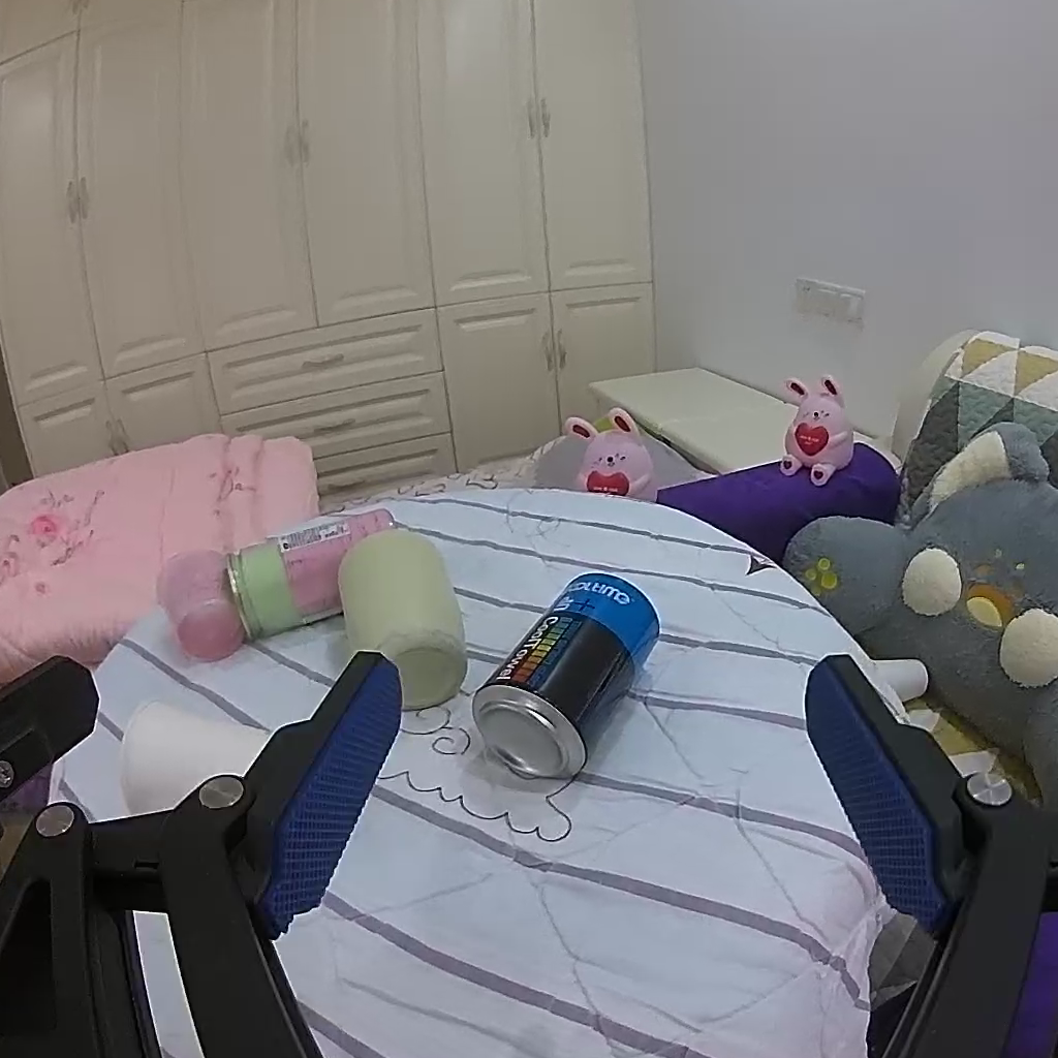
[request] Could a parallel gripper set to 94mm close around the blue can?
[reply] Yes.
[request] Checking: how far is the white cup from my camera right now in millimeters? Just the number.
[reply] 234
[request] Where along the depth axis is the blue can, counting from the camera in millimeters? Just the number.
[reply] 303
